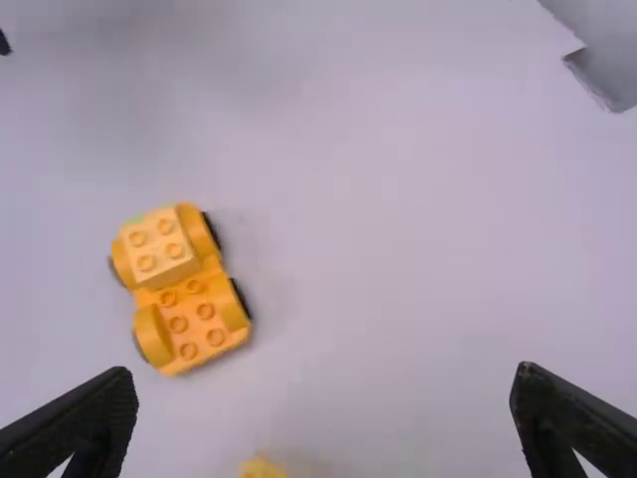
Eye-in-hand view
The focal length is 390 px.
Is the pointing axis of your fingers within 2 inches of the car?
A: Yes B: No
B
